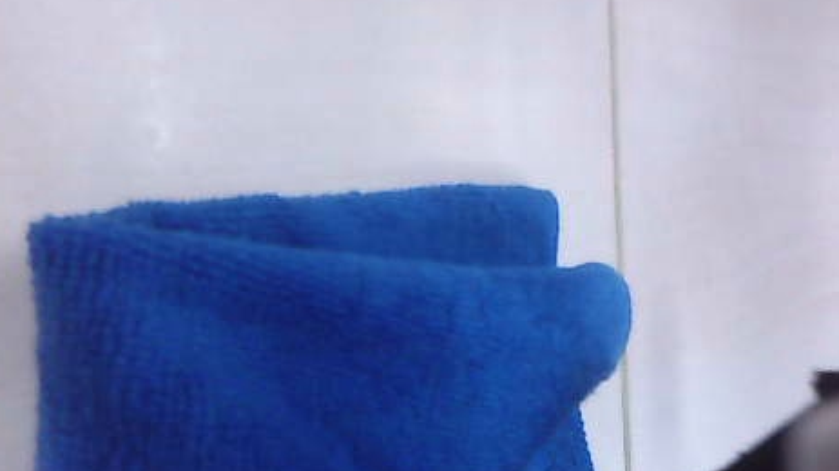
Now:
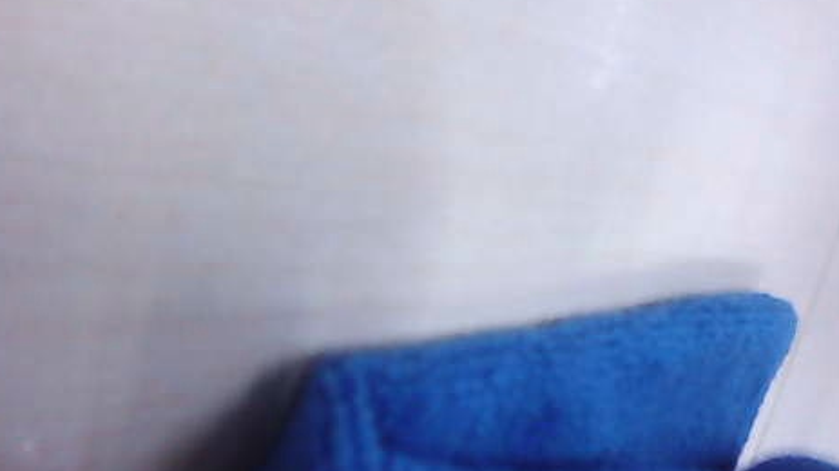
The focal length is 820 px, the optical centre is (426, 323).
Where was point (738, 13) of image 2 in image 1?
[370, 10]
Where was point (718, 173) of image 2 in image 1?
[412, 108]
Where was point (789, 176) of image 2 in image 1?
[499, 105]
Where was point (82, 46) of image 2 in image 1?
out of view
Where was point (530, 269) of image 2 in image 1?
[255, 176]
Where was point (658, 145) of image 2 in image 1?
[338, 96]
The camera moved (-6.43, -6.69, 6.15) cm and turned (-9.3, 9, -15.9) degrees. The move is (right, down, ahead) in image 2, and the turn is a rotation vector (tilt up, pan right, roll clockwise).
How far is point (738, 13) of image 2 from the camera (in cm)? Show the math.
In image 1: (370, 10)
Lens distortion: small
Without the rotation = (370, 10) rotated by (9.3, -9, 15.9) degrees = (347, -182)
Parallax in x = 347 - 738 = -391 px
Pixels from centre = 347 - 426 = -79 px
Depth = (focal length × move right - pixels from centre × move ahead) / parallax = (820 × (-6.43) - (-79) × 6.15) / (-391) = (-5272.6 - (-485.85)) / (-391) = -4786.75 / (-391) = 12.2 cm
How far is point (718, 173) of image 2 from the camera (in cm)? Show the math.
In image 1: (412, 108)
Lens distortion: small
Without the rotation = (412, 108) rotated by (9.3, -9, 15.9) degrees = (362, -57)
Parallax in x = 362 - 718 = -356 px
Pixels from centre = 362 - 426 = -64 px
Depth = (focal length × move right - pixels from centre × move ahead) / parallax = (820 × (-6.43) - (-64) × 6.15) / (-356) = (-5272.6 - (-393.6)) / (-356) = -4879 / (-356) = 13.7 cm
